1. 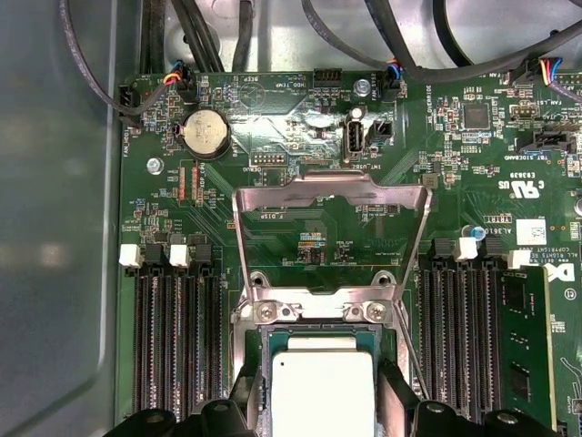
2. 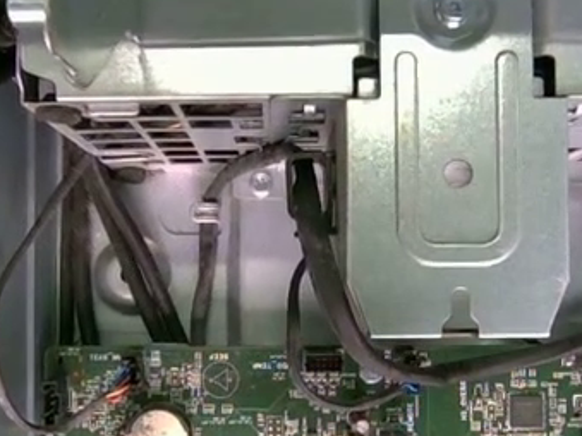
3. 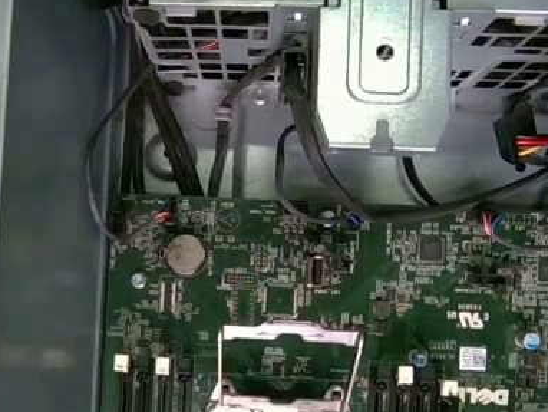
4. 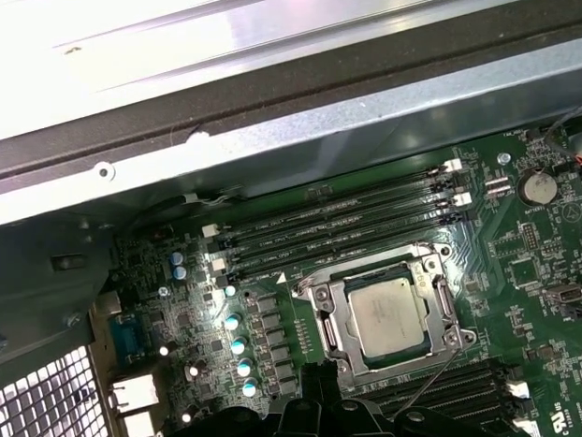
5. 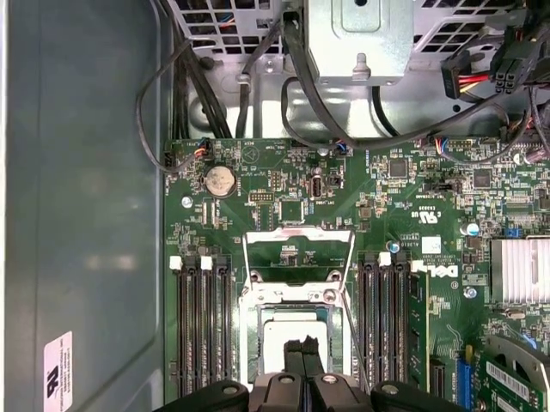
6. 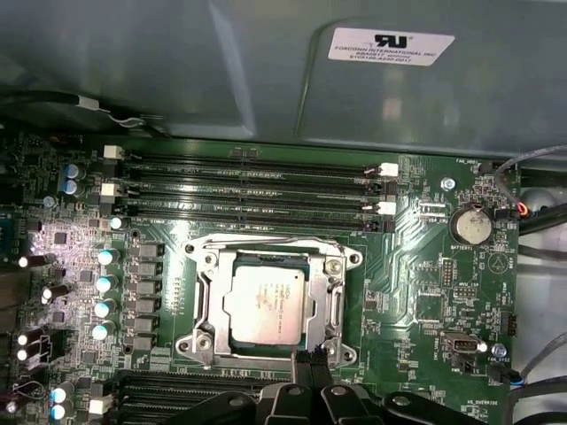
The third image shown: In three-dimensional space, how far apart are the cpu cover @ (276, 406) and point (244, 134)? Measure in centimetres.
14.2 cm

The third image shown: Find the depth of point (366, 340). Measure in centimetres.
28.5 cm

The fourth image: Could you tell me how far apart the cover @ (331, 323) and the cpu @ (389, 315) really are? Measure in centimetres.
3.6 cm

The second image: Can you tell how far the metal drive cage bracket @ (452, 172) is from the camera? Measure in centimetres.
15.0 cm

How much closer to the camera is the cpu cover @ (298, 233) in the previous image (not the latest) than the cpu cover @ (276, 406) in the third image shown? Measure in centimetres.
3.5 cm

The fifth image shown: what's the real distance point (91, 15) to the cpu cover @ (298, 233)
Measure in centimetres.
16.4 cm

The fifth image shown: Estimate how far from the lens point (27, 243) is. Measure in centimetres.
11.0 cm

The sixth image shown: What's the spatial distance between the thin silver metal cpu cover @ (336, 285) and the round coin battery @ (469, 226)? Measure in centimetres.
8.3 cm

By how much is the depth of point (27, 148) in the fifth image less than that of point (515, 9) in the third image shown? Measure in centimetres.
11.5 cm

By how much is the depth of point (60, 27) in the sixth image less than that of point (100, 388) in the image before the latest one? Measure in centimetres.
5.5 cm

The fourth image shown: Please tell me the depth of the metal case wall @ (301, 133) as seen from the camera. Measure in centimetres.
8.5 cm

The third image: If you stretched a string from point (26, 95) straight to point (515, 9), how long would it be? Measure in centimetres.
17.7 cm

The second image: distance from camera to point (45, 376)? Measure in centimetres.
22.3 cm

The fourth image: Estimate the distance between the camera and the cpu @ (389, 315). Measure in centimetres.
22.1 cm

